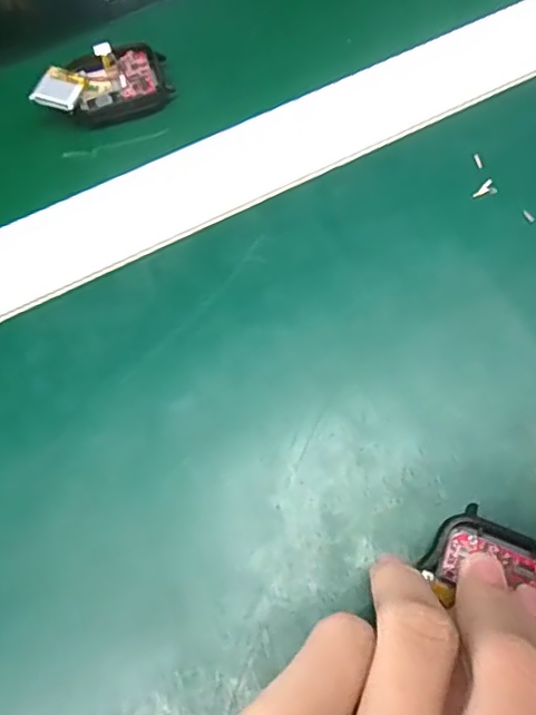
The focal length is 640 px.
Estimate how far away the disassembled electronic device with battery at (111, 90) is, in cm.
28.6
